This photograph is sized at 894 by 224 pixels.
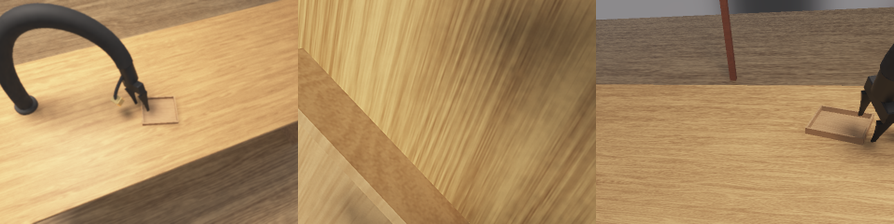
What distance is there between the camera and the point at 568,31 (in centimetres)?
7.8

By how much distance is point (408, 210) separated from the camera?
0.342ft

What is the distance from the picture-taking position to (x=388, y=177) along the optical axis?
10.9cm

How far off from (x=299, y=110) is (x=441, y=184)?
48 millimetres

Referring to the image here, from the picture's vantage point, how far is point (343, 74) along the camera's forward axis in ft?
0.40

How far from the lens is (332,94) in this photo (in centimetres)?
12.0

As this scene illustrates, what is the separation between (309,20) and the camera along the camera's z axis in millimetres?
122

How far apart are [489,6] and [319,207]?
11.2 centimetres

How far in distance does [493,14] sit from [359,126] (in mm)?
57

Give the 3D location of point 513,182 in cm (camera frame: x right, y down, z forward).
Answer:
(1.9, 2.1, 9.9)

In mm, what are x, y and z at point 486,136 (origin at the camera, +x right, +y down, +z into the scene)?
(11, 7, 99)

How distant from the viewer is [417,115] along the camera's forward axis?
0.11 m

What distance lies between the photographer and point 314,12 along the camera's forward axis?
119 mm

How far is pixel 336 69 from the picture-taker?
0.401ft

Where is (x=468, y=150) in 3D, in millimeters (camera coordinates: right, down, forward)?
(6, 12, 104)
